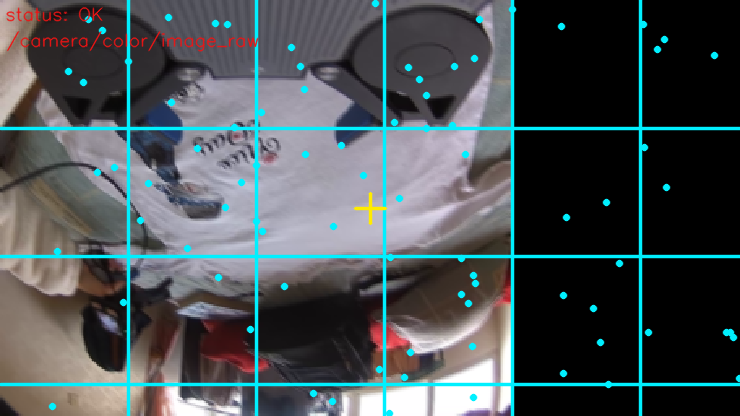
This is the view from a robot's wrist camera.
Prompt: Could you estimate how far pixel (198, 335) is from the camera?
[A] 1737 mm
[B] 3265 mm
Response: [A] 1737 mm

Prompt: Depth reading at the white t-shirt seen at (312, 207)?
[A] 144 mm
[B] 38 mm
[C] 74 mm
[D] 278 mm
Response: [D] 278 mm

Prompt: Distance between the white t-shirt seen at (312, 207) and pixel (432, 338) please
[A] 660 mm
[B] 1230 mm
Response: [A] 660 mm

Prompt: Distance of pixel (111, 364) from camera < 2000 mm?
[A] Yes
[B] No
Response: [A] Yes

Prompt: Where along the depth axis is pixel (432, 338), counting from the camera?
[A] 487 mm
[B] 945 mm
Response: [A] 487 mm

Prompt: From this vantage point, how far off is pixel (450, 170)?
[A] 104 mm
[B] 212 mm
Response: [B] 212 mm

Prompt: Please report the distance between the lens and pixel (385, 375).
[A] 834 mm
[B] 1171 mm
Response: [B] 1171 mm

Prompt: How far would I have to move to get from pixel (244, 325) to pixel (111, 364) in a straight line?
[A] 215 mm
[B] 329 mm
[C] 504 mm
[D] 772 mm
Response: [D] 772 mm

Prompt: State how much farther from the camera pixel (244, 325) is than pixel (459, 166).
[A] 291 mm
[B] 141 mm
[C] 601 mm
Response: [C] 601 mm

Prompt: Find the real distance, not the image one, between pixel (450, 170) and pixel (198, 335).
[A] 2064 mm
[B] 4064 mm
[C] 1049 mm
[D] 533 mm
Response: [A] 2064 mm

